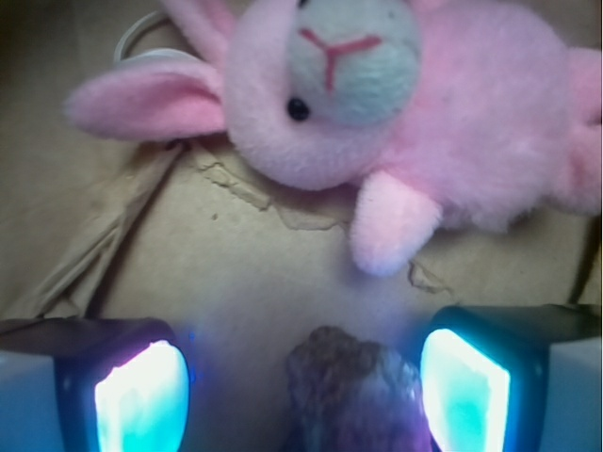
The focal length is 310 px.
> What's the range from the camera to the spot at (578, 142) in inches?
1.7
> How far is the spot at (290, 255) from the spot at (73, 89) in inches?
2.7
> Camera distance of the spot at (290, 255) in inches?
2.7
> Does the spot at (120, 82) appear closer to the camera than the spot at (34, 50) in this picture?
yep
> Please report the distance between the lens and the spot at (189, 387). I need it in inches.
2.7
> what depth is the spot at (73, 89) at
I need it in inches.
2.9
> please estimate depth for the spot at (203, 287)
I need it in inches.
2.7
